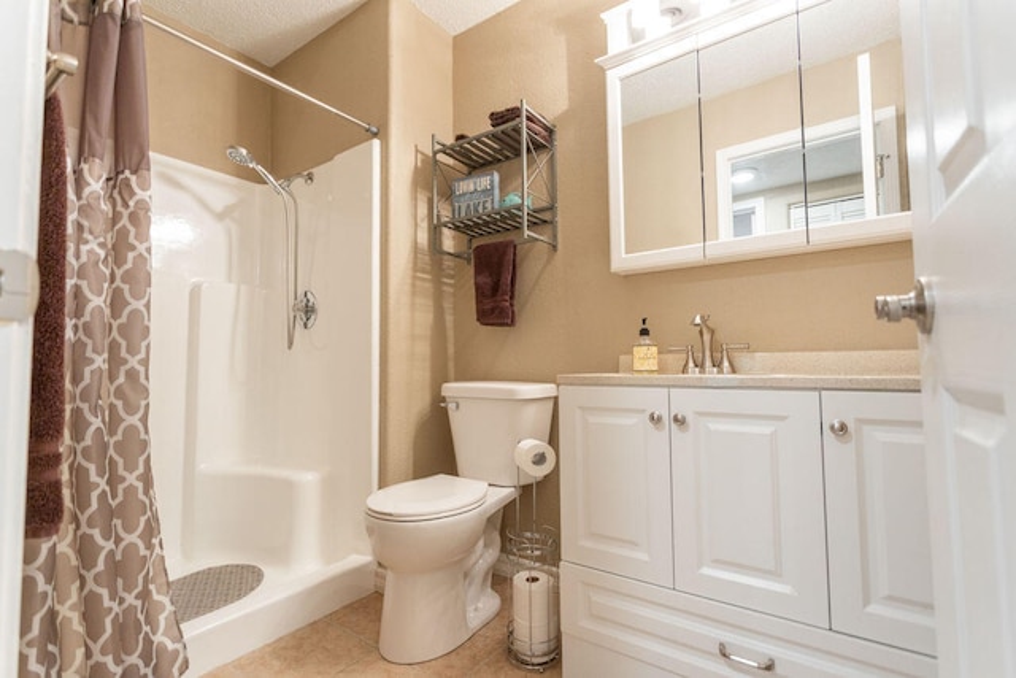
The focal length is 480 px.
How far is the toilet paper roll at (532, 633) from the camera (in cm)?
142.4
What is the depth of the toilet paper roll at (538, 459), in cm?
155.6
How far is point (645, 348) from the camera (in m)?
1.614
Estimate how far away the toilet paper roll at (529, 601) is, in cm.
142.6
